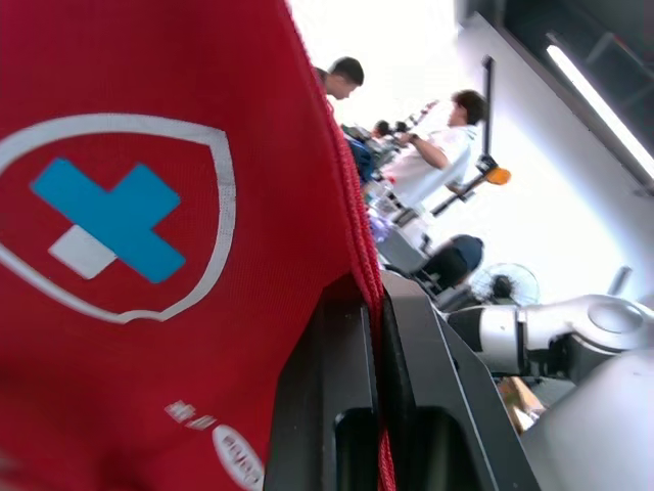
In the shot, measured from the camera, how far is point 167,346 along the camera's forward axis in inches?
5.37

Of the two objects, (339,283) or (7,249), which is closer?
(339,283)

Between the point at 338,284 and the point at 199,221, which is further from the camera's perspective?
the point at 199,221

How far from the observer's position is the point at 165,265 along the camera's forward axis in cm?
12.0

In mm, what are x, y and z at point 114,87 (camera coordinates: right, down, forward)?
(-55, -41, 101)

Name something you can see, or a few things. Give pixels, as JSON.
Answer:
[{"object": "red pouch", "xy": [260, 143]}]

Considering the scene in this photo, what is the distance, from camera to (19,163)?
0.110 m

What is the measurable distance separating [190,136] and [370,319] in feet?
0.223

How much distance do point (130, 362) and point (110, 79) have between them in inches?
3.84

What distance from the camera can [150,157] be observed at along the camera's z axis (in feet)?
0.353

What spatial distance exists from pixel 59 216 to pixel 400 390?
11.1 centimetres

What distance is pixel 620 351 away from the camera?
30.6 centimetres

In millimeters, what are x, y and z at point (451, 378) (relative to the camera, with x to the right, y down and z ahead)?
(19, 21, 63)

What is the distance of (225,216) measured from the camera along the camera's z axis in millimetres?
108

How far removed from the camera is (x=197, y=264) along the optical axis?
4.61 inches

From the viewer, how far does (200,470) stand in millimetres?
155

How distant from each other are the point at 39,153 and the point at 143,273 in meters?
0.043

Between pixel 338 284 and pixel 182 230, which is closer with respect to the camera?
pixel 338 284
